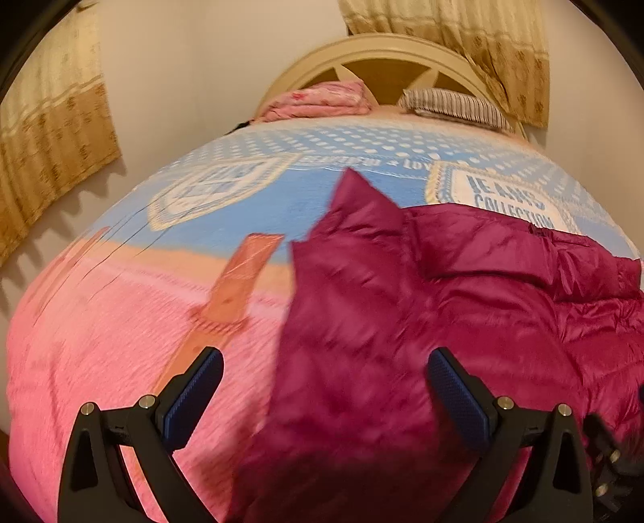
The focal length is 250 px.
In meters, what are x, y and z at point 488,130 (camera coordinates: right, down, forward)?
(0.844, -0.761, 0.898)

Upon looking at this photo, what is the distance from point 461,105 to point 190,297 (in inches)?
54.76

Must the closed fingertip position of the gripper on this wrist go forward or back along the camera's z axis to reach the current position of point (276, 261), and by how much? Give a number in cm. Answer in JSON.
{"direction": "forward", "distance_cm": 12.0}

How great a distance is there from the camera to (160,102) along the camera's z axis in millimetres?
1117

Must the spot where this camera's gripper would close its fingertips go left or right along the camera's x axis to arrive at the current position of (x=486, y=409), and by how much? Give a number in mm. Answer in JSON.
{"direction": "right", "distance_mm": 50}

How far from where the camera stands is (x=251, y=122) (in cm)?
149.3

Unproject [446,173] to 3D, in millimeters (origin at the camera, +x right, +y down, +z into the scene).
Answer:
(229, -196, 397)

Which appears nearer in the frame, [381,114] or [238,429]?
[238,429]

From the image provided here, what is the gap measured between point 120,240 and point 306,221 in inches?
13.42

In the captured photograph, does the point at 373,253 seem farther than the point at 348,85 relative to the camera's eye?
No

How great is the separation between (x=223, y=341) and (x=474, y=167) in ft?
1.850

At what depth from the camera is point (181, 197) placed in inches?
16.70

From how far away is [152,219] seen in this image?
0.374m

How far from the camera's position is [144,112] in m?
1.035

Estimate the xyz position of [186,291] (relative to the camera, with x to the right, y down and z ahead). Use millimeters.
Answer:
(-141, 13, 230)

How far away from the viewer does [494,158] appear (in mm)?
501

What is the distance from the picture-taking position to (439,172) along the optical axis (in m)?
0.403

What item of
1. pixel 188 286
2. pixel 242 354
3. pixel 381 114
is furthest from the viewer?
pixel 381 114

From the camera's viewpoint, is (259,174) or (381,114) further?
(381,114)

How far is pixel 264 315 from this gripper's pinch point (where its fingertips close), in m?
0.088

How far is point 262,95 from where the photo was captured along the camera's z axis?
4.662ft

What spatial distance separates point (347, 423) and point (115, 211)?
704 millimetres

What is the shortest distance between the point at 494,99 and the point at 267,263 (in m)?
1.690

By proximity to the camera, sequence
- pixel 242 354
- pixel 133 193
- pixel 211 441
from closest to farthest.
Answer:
pixel 211 441 < pixel 242 354 < pixel 133 193

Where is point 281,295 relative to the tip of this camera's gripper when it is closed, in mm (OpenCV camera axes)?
(-36, -21, 87)

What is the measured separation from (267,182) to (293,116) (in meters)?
0.887

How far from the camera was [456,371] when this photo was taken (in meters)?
0.082
